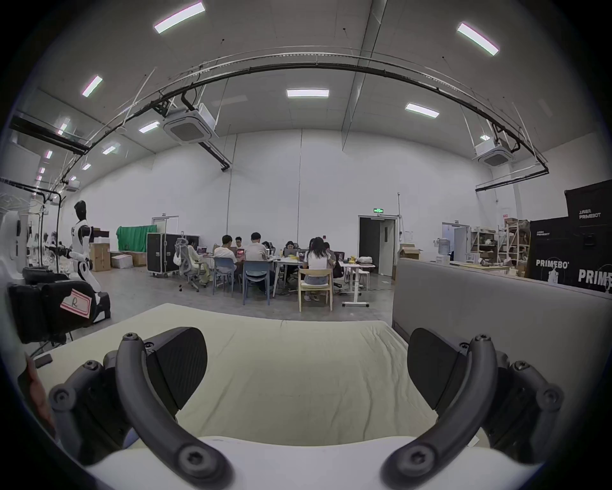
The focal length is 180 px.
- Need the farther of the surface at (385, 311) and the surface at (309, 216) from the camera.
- the surface at (309, 216)
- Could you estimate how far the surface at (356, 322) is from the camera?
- approx. 1.31 meters
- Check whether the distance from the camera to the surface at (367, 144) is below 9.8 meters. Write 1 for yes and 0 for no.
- 1
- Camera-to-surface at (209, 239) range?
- approx. 6.19 meters
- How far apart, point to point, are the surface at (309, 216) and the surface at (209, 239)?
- approx. 3.78 meters
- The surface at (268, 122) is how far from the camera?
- approx. 5.65 meters
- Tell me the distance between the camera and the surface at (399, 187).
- approx. 6.03 meters
